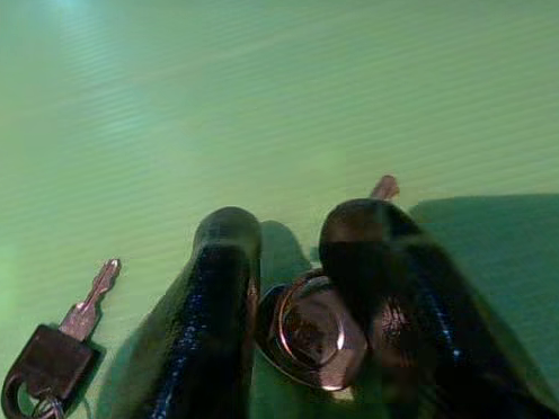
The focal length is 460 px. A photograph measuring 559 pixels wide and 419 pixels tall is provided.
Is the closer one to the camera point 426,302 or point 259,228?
point 426,302

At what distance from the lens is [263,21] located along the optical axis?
0.15 metres

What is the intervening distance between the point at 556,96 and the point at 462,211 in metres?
0.04

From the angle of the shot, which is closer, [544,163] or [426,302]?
[426,302]

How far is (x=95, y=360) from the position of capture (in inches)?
4.28

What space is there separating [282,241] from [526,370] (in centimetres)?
6.3

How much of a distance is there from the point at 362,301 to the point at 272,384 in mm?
28

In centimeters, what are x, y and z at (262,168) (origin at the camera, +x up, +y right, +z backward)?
(1.1, -0.5, -12.6)

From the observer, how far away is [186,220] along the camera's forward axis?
0.404 feet

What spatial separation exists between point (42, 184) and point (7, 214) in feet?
0.04

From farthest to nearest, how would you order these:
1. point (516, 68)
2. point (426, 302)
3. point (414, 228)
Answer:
1. point (516, 68)
2. point (414, 228)
3. point (426, 302)

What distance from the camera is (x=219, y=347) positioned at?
0.06 metres

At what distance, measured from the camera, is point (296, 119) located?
5.16 inches

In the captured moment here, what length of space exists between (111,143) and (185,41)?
0.148 ft

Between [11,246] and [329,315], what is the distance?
0.318 ft

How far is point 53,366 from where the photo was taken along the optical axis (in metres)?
0.10

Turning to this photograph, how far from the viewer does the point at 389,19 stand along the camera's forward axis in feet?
0.46

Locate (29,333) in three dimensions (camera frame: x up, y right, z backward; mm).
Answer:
(-32, -65, -116)

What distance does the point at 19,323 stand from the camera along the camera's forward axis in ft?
0.39

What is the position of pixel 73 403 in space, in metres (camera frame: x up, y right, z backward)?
(-0.046, -0.048, -0.105)

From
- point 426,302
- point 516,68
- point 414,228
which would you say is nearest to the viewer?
point 426,302

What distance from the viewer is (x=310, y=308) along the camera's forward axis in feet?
0.31
